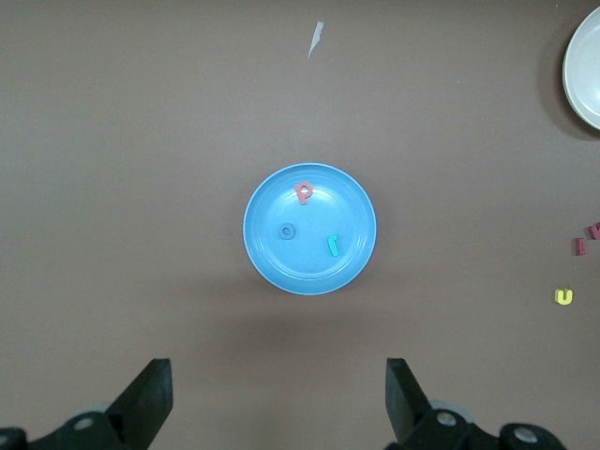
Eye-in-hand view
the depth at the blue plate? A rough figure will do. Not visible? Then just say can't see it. From where the picture was taken, the blue plate is about 22 in away.
